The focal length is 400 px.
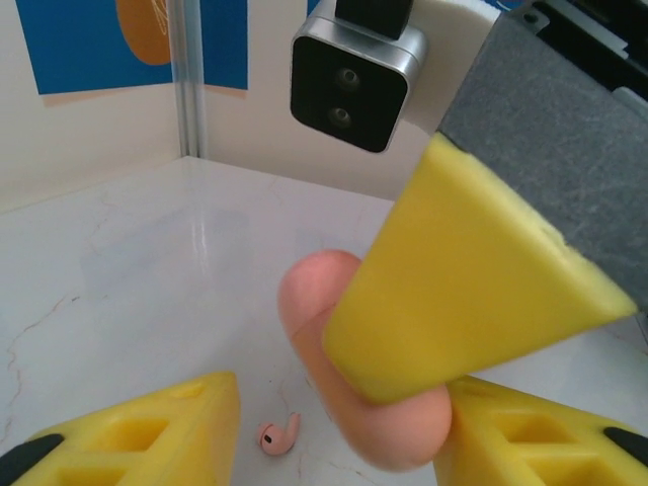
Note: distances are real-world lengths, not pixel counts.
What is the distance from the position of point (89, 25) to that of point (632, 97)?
688mm

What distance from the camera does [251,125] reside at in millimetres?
745

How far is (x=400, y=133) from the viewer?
63.9 centimetres

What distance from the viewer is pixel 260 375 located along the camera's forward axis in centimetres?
29.1

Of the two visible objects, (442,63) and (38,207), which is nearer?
(442,63)

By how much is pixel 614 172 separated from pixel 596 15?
0.050 meters

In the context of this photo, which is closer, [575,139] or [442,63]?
[575,139]

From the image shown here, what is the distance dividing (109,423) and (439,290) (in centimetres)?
6.0

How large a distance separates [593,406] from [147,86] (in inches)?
29.41

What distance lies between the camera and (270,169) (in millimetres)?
764

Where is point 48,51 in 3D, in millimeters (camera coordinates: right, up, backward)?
(-368, 252, -523)

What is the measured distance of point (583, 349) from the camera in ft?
1.124

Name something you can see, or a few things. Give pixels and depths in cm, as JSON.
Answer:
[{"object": "pink earbud", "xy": [275, 437], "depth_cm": 23.2}, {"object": "case", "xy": [316, 304], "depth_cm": 7.7}]

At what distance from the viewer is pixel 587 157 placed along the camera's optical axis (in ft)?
0.199

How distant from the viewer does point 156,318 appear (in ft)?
1.109

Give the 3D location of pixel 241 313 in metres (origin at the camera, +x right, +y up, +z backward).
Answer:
(-0.074, -0.064, -0.353)

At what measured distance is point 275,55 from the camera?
676 mm

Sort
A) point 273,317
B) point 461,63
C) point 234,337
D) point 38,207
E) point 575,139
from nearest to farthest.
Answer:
point 575,139 < point 461,63 < point 234,337 < point 273,317 < point 38,207
